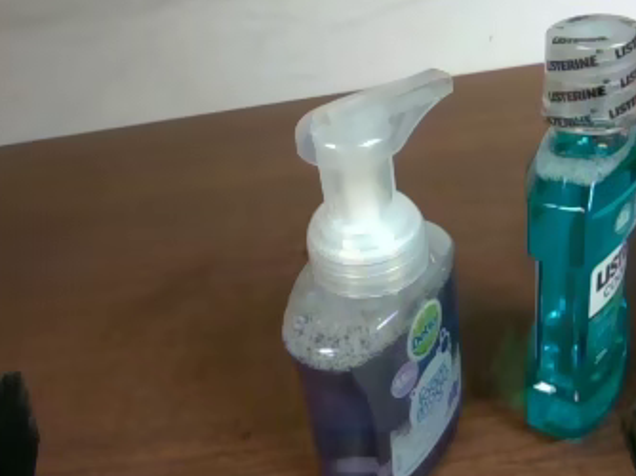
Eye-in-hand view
Q1. Left or right of the claw is the teal mouthwash bottle at pixel (587, 250)?
A: left
B: right
A1. B

Q2. If you want to line up with the soap pump bottle at pixel (376, 336), is it a left or a right move?
A: left
B: right
A2. B

